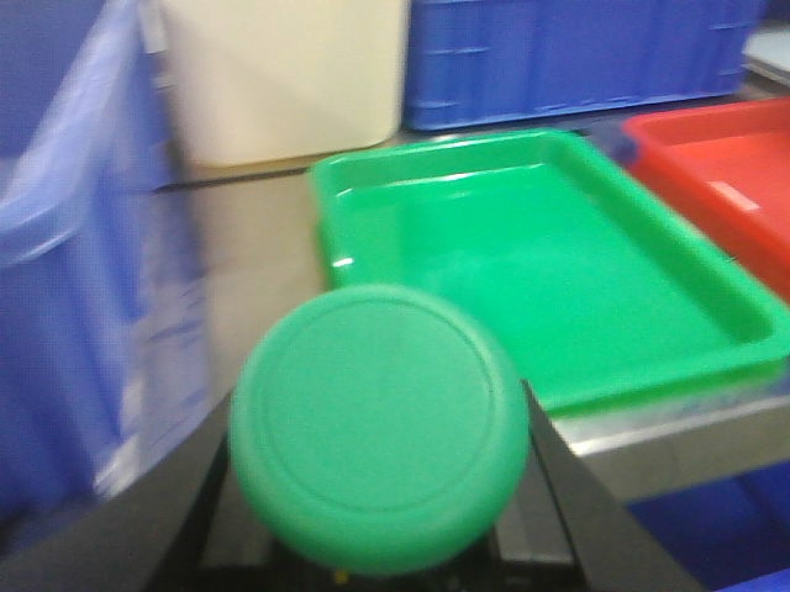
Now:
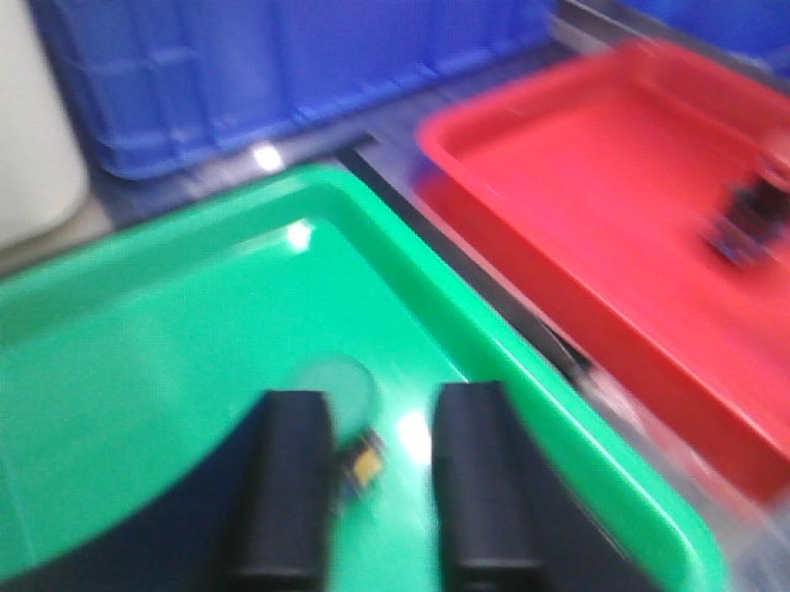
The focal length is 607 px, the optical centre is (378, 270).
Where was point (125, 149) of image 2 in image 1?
[423, 109]
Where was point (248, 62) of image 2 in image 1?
[513, 66]
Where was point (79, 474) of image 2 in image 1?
[386, 243]
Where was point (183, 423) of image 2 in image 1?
[446, 235]
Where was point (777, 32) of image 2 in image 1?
out of view
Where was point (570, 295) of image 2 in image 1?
[722, 211]
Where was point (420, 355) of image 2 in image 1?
[603, 231]
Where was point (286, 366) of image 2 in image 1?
[512, 223]
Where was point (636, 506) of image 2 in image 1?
[742, 298]
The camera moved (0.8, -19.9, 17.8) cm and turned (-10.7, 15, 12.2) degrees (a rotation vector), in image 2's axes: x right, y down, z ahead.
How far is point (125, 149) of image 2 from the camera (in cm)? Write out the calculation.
In image 1: (423, 109)
Lens distortion: small
Without the rotation = (423, 109) rotated by (10.7, -15, -12.2) degrees = (209, -14)
Disparity in y = -14 - 149 = -163 px
Pixels from centre = -14 - 270 = -284 px
Depth = (focal length · move down - pixels from centre · move ahead) / disparity = (607 · (-19.9) - (-284) · 17.8) / (-163) = (-12079.3 - (-5055.2)) / (-163) = -7024.1 / (-163) = 43.1 cm
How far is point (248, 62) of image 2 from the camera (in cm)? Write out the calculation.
In image 1: (513, 66)
Lens distortion: small
Without the rotation = (513, 66) rotated by (10.7, -15, -12.2) degrees = (295, -75)
Disparity in y = -75 - 62 = -137 px
Pixels from centre = -75 - 270 = -345 px
Depth = (focal length · move down - pixels from centre · move ahead) / disparity = (607 · (-19.9) - (-345) · 17.8) / (-137) = (-12079.3 - (-6141)) / (-137) = -5938.3 / (-137) = 43.3 cm
